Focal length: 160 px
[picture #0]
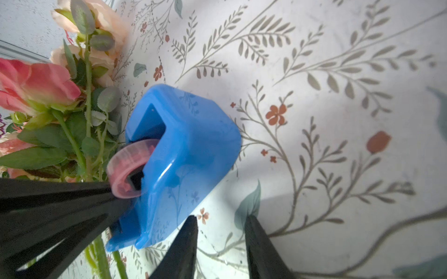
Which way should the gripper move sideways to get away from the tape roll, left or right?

Right

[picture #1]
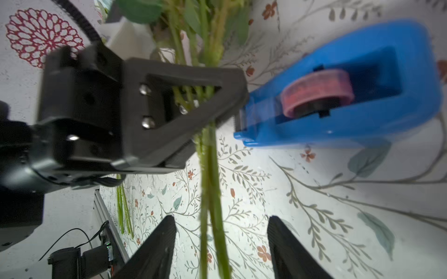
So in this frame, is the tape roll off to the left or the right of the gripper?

Right

